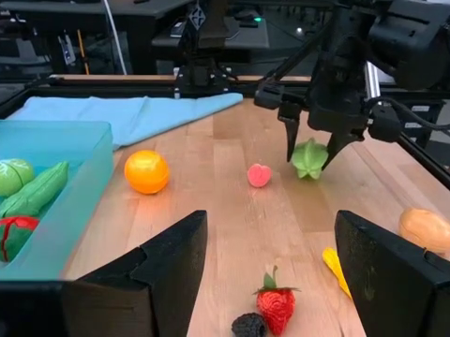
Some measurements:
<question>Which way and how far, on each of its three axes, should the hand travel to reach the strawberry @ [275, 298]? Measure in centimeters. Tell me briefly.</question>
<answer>1.3 cm right, 12.4 cm down and 9.9 cm forward to reach the strawberry @ [275, 298].</answer>
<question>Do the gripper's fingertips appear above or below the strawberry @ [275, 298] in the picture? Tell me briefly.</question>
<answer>In the picture, the gripper's fingertips are above the strawberry @ [275, 298].</answer>
